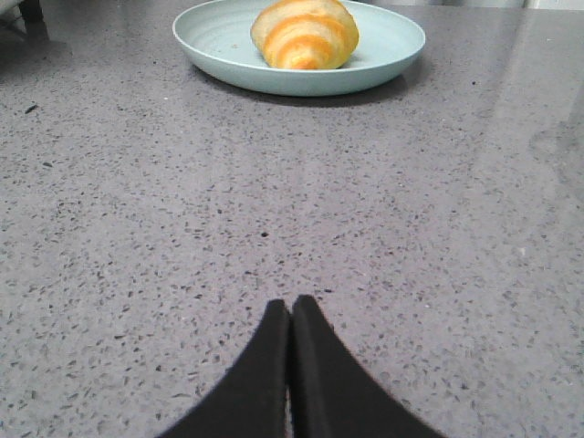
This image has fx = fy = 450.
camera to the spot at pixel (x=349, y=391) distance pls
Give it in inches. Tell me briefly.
From the viewpoint of this photo, the spot at pixel (x=349, y=391) is 2.9 inches away.
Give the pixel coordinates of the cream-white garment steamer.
This image doesn't seem to have a cream-white garment steamer in it.
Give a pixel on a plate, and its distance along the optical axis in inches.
(x=219, y=41), 15.7 inches
